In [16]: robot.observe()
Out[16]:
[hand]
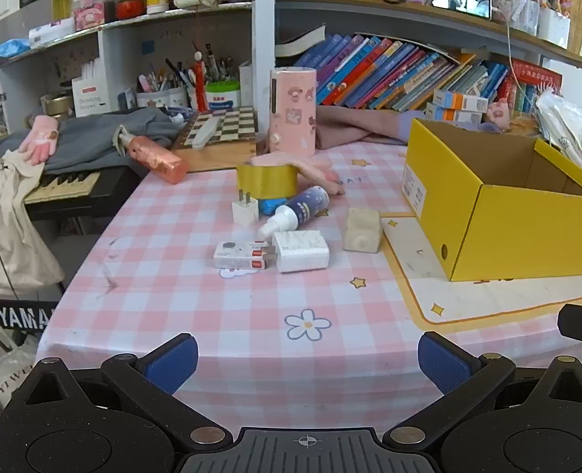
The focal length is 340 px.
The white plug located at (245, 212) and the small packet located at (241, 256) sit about 8.2 cm from each other.
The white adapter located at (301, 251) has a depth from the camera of 34.1 cm.
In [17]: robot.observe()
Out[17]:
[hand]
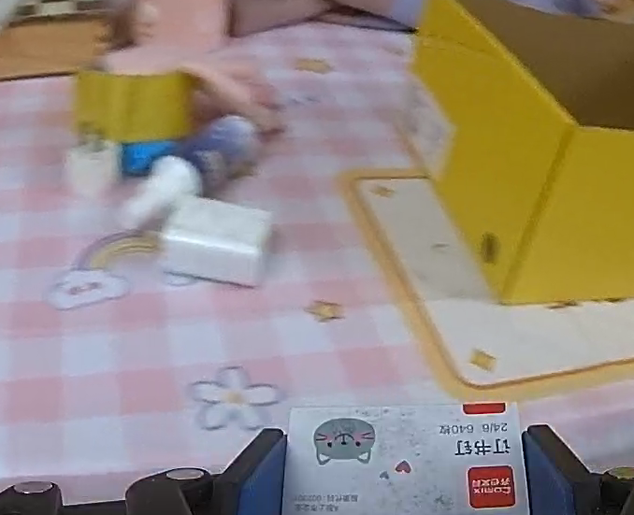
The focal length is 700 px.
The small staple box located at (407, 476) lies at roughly 13.6 cm from the camera.
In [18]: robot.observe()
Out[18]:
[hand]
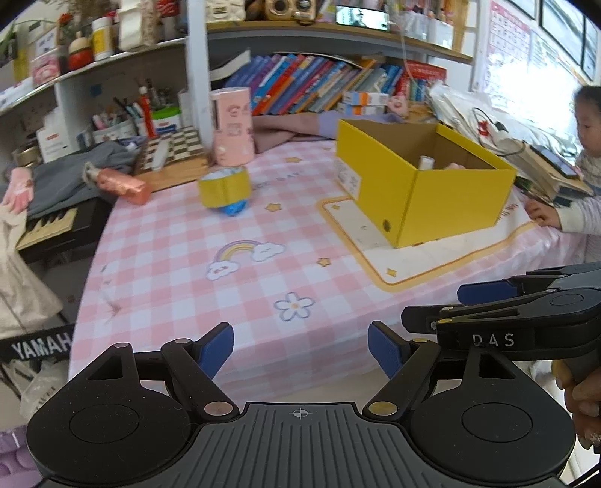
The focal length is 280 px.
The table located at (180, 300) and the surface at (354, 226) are 25.7 cm apart.
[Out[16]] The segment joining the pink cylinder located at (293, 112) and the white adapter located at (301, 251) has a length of 31.5 cm.
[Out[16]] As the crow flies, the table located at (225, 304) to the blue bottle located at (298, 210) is 14.8 cm.
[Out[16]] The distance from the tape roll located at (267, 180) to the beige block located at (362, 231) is 13.9 cm.
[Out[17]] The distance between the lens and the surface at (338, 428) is 14.5 cm.
